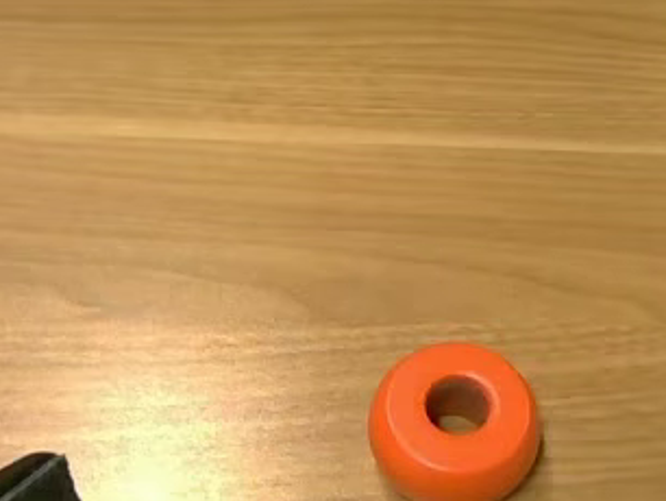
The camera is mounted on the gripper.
How far back is pixel (662,62) relative to pixel (512,475), as seen by the camera? 0.132 m
How far is pixel (201,79) from where the picture was taken? 0.328 m
Tell me which of pixel (651,449) and pixel (62,86) sits nearer to the lens. Pixel (651,449)
pixel (545,441) further than 0.5 m from cam
(Y/N) N
Depth reading at pixel (92,467)? 0.225 m
Next, the distance between pixel (201,79) and pixel (651,449). 0.208 m
